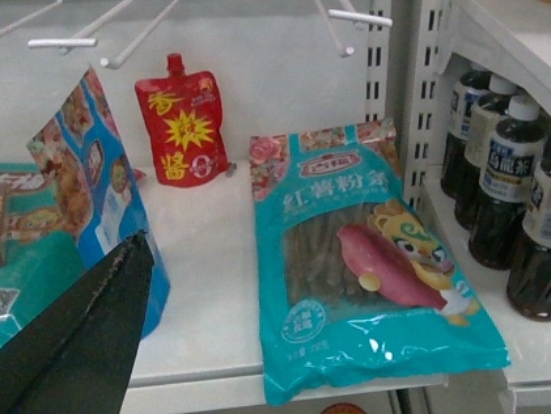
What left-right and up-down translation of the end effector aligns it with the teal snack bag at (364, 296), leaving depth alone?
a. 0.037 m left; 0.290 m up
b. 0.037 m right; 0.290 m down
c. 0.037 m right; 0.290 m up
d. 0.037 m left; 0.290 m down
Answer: b
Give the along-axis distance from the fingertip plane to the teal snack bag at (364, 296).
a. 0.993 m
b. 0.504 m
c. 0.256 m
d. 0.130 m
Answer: c
